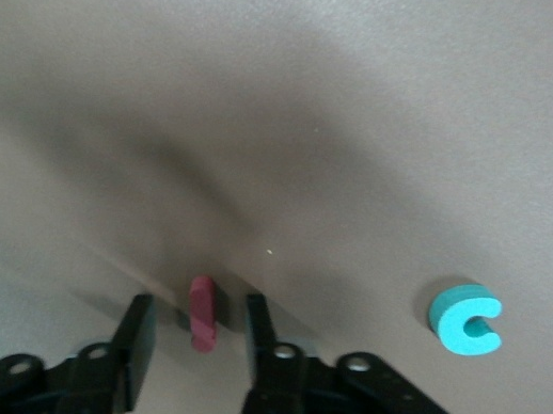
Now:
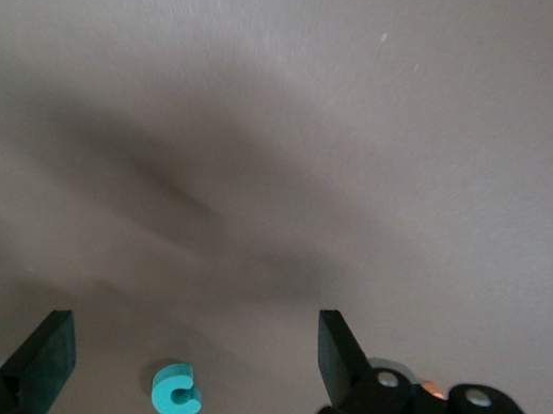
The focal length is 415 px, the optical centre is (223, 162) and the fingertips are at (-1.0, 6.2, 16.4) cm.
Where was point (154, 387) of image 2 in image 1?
[437, 312]
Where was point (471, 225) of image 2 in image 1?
out of view
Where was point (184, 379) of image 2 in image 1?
[481, 304]
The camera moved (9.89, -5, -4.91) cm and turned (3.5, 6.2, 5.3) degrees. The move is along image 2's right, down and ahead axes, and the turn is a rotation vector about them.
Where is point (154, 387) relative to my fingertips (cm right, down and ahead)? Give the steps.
Match in image 1: (437, 312)
Lens distortion: small
With the camera's turn undone = (437, 312) rotated by (-3.5, -6.2, -5.3) degrees = (400, 315)
Parallax in x = 400 - 154 = 246 px
Pixels from centre = 400 - 223 = 177 px
Depth = (focal length · move right - pixels from centre · move ahead) / parallax = (415 · 9.89 - 177 · (-4.91)) / 246 = (4104.35 - (-869.07)) / 246 = 4973.42 / 246 = 20.2 cm
Right of the camera ≈ -3.4 cm
Down from the camera ≈ 11.1 cm
Offset = (right, down, depth) - fingertips = (-3.4, 11.1, 20.2) - (-1.0, 6.2, 16.4) = (-2.4, 4.9, 3.8) cm
Is that point where the fingertips would close? no
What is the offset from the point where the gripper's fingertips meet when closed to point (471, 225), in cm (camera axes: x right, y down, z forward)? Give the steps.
Match in image 1: out of view, so can't triangulate
Estimated depth ≈ 18.8 cm
Right of the camera ≈ 11.4 cm
Down from the camera ≈ 2.9 cm
Offset = (right, down, depth) - fingertips = (11.4, 2.9, 18.8) - (-1.0, 6.2, 16.4) = (12.4, -3.3, 2.4) cm
Is that point where the fingertips would close? no
